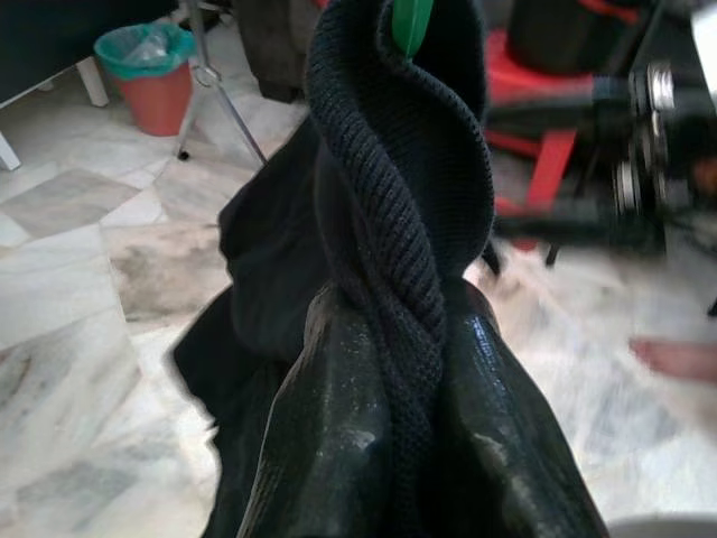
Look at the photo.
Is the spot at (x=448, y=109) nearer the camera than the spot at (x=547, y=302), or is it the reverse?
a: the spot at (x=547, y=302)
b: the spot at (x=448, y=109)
b

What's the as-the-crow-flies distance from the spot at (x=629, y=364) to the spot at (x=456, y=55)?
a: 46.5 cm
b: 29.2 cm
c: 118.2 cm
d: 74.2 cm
c

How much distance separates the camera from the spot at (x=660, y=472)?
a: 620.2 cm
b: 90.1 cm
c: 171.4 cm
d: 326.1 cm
b

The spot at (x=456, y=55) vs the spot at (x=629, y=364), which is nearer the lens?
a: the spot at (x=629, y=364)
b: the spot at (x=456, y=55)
b

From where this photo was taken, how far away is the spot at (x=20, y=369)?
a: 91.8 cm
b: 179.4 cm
a

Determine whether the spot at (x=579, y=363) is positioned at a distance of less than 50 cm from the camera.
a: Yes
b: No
b

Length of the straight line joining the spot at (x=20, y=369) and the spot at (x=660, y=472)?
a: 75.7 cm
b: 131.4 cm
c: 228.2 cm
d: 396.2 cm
b

